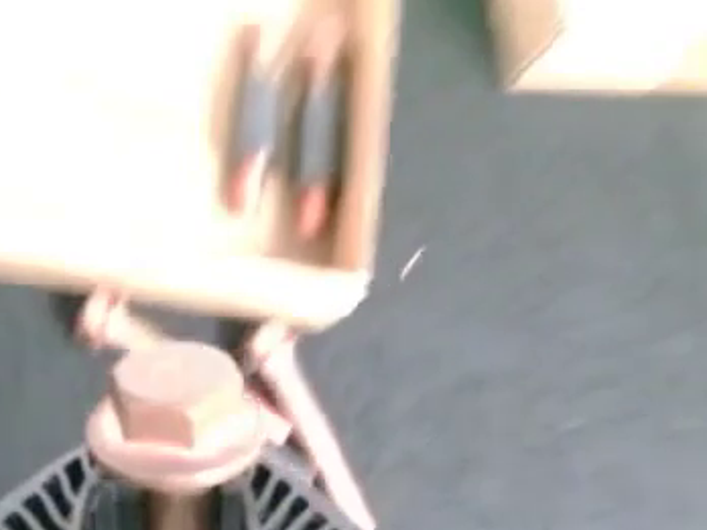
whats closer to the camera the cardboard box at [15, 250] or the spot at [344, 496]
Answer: the cardboard box at [15, 250]
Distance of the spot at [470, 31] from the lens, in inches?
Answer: 14.1 in
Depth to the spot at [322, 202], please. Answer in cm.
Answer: 30.2 cm
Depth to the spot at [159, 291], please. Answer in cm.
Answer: 27.7 cm
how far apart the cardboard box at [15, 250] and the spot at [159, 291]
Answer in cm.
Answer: 4.6 cm
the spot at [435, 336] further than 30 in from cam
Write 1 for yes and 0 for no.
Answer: 0
